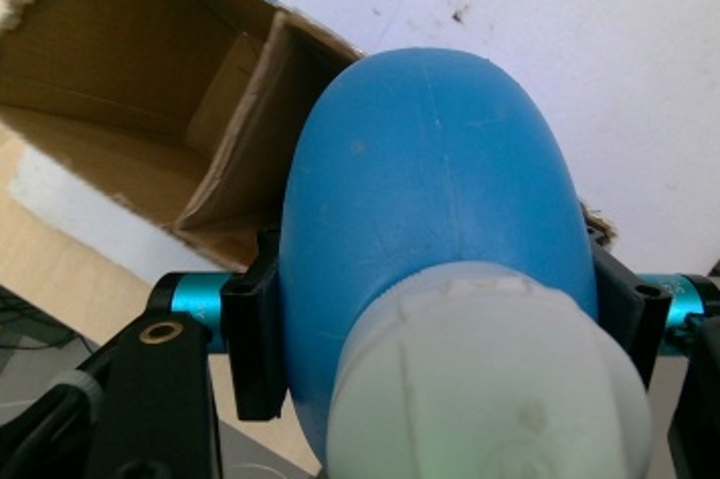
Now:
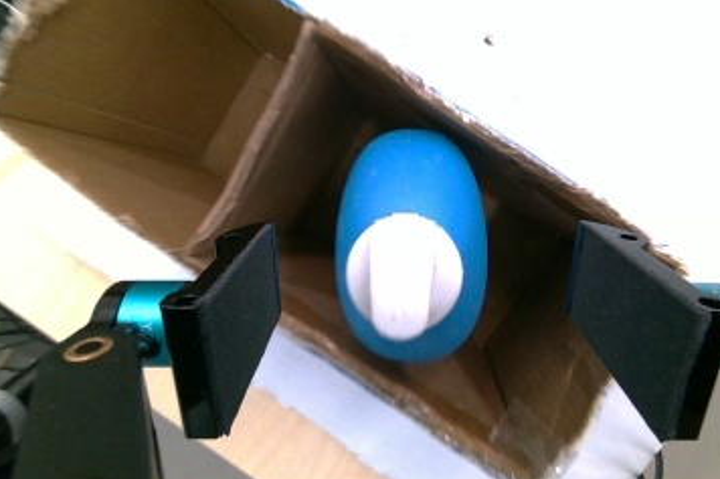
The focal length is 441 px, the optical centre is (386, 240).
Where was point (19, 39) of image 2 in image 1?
[3, 28]
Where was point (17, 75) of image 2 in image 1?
[4, 63]
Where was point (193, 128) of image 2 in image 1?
[174, 107]
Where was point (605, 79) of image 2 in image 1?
[569, 54]
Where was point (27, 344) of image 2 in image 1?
[16, 322]
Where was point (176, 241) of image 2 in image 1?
[167, 216]
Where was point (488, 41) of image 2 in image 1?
[457, 18]
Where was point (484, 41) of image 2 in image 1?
[453, 17]
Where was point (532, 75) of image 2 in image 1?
[501, 51]
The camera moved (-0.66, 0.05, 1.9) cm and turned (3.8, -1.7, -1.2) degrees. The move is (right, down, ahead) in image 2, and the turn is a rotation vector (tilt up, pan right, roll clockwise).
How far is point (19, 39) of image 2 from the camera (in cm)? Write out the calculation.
In image 1: (3, 28)
Lens distortion: small
Corrected for the turn = (3, 28) rotated by (-3.8, 1.7, 1.2) degrees = (40, 60)
Disparity in x = 40 - 19 = 21 px
Pixels from centre = 40 - 386 = -346 px
Depth = (focal length × move right - pixels from centre × move ahead) / disparity = (441 × (-0.66) - (-346) × 1.9) / 21 = (-291.06 - (-657.4)) / 21 = 366.34 / 21 = 17.4 cm
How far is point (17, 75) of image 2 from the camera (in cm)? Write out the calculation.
In image 1: (4, 63)
Lens distortion: small
Corrected for the turn = (4, 63) rotated by (-3.8, 1.7, 1.2) degrees = (38, 93)
Disparity in x = 38 - 17 = 21 px
Pixels from centre = 38 - 386 = -348 px
Depth = (focal length × move right - pixels from centre × move ahead) / disparity = (441 × (-0.66) - (-348) × 1.9) / 21 = (-291.06 - (-661.2)) / 21 = 370.14 / 21 = 17.6 cm
